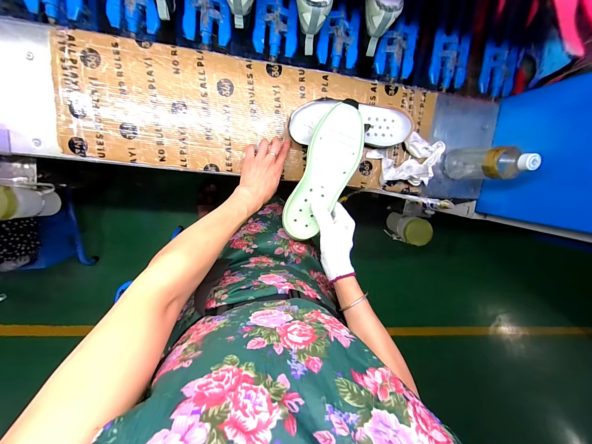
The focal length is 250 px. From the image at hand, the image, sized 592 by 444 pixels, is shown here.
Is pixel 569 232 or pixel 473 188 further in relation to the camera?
pixel 473 188

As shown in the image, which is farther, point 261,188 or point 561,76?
point 561,76

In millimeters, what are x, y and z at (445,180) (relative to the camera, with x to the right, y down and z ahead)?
(373, -104, 630)

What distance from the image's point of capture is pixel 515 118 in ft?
1.97

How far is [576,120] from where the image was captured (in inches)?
19.53

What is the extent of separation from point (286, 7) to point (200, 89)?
0.26 m

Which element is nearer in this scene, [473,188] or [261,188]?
[261,188]

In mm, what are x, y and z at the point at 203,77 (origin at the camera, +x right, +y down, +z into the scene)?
(-185, -288, 505)

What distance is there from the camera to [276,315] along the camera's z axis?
0.27m

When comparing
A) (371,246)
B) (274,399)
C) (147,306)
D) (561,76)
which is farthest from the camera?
(371,246)

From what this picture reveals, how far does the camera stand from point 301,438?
152mm

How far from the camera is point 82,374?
202 mm

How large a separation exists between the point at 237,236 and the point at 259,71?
340 mm

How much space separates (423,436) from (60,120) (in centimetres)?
71.6

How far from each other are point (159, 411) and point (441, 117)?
0.70m

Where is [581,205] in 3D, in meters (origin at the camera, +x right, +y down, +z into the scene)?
(0.527, -0.030, 0.466)

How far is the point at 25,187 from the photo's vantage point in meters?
0.54

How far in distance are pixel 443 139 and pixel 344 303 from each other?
0.45 metres

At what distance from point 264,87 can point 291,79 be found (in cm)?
6.0

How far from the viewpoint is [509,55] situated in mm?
608

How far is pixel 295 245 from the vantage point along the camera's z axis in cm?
51.3

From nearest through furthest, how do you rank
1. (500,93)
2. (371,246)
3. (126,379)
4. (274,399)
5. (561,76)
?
(274,399), (126,379), (561,76), (500,93), (371,246)

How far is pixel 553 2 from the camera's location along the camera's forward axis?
53.5 centimetres
